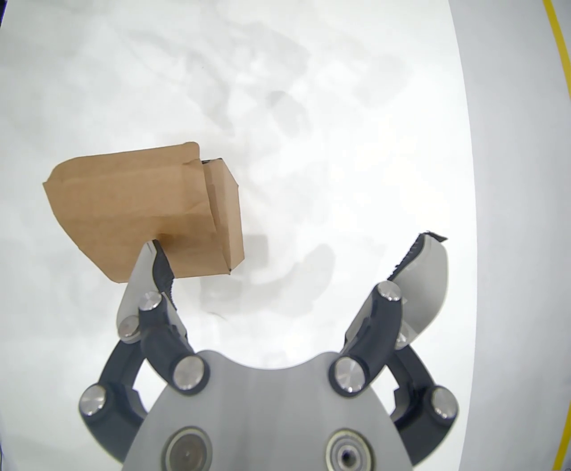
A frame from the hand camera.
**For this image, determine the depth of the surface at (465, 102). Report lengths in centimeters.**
Approximately 23.2 centimeters.

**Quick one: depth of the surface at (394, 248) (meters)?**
I'd say 0.232 meters.

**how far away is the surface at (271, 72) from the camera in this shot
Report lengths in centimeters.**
About 23.1 centimeters from the camera.

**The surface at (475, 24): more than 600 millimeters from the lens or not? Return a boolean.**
False

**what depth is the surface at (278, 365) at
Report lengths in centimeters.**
Depth: 23.0 centimeters.

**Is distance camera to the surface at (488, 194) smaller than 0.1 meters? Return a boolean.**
False

